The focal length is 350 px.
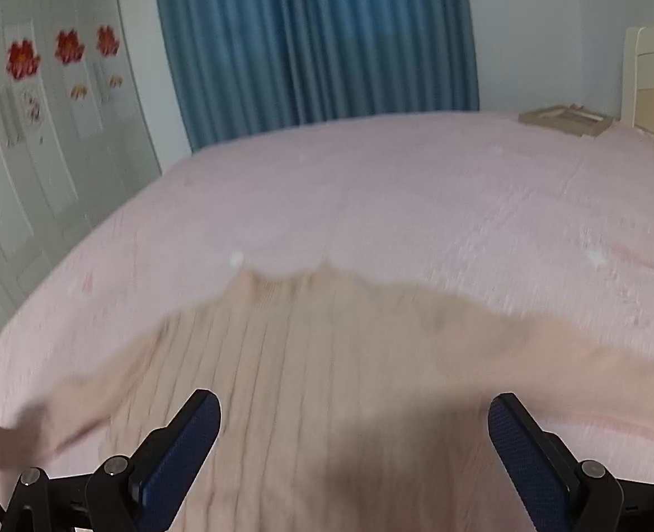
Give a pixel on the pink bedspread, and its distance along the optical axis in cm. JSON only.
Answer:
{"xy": [404, 198], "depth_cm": 63.4}

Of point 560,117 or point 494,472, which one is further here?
point 560,117

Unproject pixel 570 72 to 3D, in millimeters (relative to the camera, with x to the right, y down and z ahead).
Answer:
(1459, -1263, 1513)

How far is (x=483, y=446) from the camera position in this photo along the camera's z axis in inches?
9.02

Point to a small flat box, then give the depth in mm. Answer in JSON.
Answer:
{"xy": [567, 120], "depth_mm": 1082}

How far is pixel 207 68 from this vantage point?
76.67 inches

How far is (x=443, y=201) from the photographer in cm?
60.0

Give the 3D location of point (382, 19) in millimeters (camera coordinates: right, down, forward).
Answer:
(284, -1456, 1641)

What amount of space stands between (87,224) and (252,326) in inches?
77.42

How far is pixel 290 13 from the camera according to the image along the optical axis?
1685 mm

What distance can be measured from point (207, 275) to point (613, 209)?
75.5 centimetres

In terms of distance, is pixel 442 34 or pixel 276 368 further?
pixel 442 34

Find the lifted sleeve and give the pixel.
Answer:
(63, 411)

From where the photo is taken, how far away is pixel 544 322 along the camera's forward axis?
32.1cm

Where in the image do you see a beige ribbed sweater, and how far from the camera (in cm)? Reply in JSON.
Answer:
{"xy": [326, 400], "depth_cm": 29.0}

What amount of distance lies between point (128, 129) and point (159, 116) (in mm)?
251

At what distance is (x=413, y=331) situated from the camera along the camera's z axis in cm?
35.2

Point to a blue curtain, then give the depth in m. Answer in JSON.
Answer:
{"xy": [315, 19], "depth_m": 1.702}

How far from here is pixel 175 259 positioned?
24.17 inches

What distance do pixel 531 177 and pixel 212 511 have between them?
80.1 centimetres

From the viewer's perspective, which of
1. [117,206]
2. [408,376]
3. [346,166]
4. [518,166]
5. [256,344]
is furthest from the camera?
[117,206]

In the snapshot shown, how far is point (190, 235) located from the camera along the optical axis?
69.1 cm
